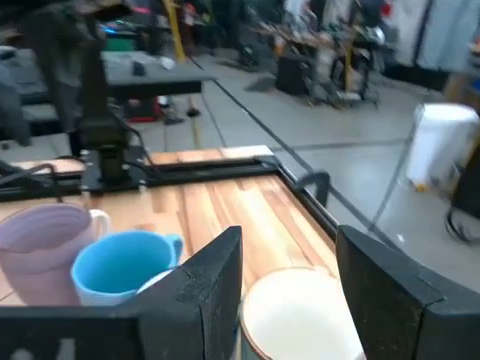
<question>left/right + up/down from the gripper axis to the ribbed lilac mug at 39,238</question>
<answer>Shift 10.1 inches to the left and 5.0 inches down.</answer>
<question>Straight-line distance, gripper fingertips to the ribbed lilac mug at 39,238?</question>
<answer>Looks like 14.0 inches.</answer>
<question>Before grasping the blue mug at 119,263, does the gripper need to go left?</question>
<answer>yes</answer>
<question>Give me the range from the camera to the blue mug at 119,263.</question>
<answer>I'd say 13.4 inches.</answer>
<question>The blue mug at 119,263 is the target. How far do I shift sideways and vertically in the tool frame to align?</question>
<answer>Aligning the claw with the blue mug at 119,263 in the end effector's frame takes 6.4 inches to the left and 5.7 inches down.</answer>
